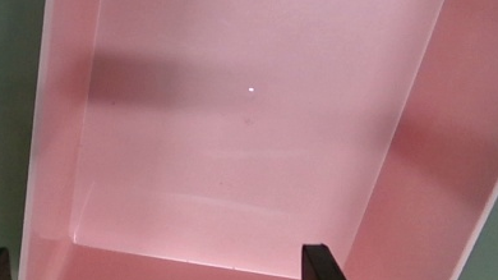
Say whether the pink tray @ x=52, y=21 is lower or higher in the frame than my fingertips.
Higher
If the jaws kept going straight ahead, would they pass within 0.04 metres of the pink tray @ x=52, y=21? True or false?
False
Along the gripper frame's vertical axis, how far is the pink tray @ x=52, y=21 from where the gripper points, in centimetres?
8 up
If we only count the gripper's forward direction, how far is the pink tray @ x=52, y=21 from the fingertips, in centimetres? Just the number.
7
